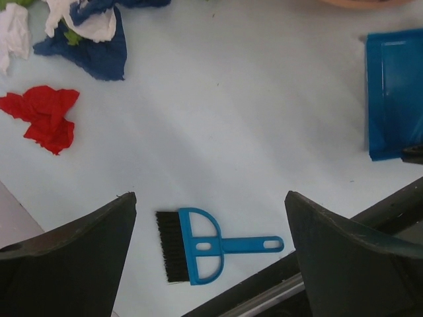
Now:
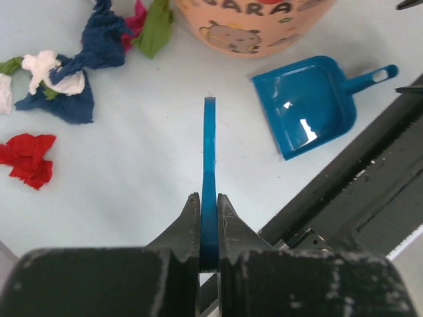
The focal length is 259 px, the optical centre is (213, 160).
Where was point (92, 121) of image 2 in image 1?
[123, 78]
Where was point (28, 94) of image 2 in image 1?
[47, 36]
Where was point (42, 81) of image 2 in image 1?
[63, 19]
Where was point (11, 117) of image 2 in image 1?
[29, 62]
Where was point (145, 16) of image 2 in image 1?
out of view
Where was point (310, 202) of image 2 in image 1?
[384, 216]
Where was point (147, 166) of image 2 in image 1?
[185, 143]
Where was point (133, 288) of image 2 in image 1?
on the gripper
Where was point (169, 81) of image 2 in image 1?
[226, 34]
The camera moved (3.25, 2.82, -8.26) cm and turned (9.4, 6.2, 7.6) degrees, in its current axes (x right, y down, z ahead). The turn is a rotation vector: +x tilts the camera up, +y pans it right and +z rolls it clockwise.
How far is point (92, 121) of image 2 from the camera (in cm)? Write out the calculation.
Match in image 1: (123, 78)
Lens distortion: small
With the camera's turn undone = (123, 78) rotated by (-9.4, -6.2, -7.6) degrees = (86, 135)
Parallax in y = 135 − 121 = 14 px
Pixels from centre = 135 − 160 = -25 px
Depth = (focal length × move down − pixels from centre × move ahead) / parallax = (259 × 2.82 − (-25) × (-8.26)) / 14 = (730.38 − 206.5) / 14 = 523.88 / 14 = 37.4 cm
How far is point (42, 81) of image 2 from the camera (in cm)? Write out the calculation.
Match in image 1: (63, 19)
Lens distortion: small
With the camera's turn undone = (63, 19) rotated by (-9.4, -6.2, -7.6) degrees = (20, 84)
Parallax in x = 20 − 42 = -22 px
Pixels from centre = 20 − 213 = -193 px
Depth = (focal length × move right − pixels from centre × move ahead) / parallax = (259 × 3.25 − (-193) × (-8.26)) / (-22) = (841.75 − 1594.18) / (-22) = -752.43 / (-22) = 34.2 cm
